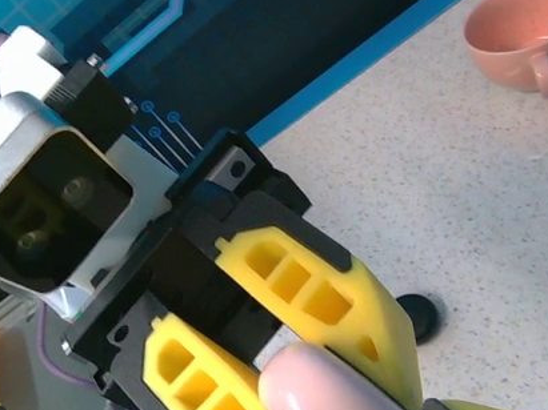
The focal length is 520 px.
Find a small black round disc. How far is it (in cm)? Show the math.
Pixel: (422, 310)
Edge pixels: (412, 294), (432, 337)
Apparent size = sqrt((432 - 412)^2 + (337 - 294)^2) = 47 px
Actual size ≈ 4.1 cm
Depth = focal length * actual size / apparent size = 520 * 4.1 / 47 = 45.4 cm
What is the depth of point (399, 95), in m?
0.656
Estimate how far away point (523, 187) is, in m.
0.485
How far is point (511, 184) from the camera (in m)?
0.493
